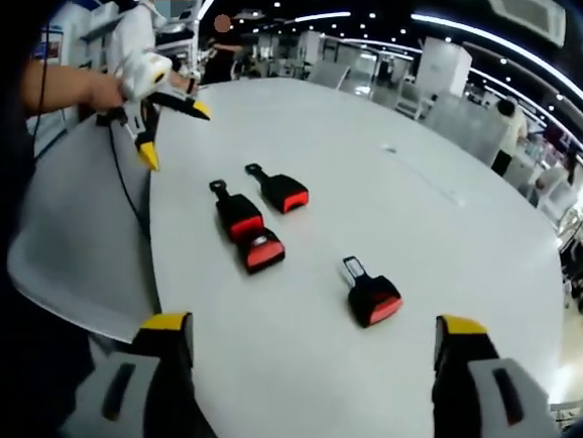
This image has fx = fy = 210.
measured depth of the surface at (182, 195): 0.34 m
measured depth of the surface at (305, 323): 0.20 m
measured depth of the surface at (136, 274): 0.23 m
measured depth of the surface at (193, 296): 0.21 m
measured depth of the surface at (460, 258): 0.26 m
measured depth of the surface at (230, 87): 1.20 m
